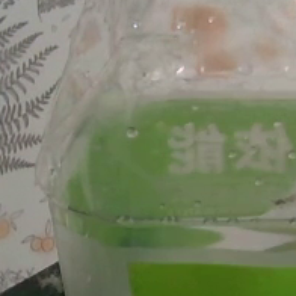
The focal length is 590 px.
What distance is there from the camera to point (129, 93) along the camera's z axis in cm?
7.4

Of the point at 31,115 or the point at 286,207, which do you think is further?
the point at 31,115

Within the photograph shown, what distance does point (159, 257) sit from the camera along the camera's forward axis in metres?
0.07

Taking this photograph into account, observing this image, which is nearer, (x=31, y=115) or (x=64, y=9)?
(x=31, y=115)

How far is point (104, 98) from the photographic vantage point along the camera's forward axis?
7.6cm

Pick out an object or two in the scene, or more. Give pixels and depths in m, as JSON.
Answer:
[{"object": "bottle", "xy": [249, 248], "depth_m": 0.068}]

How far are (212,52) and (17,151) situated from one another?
1.242ft

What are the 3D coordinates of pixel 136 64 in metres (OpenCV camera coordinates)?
(-0.001, -0.011, 0.076)

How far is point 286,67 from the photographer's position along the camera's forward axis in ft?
0.23

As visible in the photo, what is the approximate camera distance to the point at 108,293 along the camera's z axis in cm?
7.7

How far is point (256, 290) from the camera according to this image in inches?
2.73

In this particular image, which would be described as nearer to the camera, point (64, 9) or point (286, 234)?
point (286, 234)

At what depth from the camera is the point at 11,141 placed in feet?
1.45

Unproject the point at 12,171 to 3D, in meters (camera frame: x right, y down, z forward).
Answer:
(-0.092, 0.016, 0.433)

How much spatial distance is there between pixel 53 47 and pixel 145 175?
41.0 cm

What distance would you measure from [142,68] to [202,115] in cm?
1.1

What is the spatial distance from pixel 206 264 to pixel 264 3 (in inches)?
1.31

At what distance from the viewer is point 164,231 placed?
0.07 m
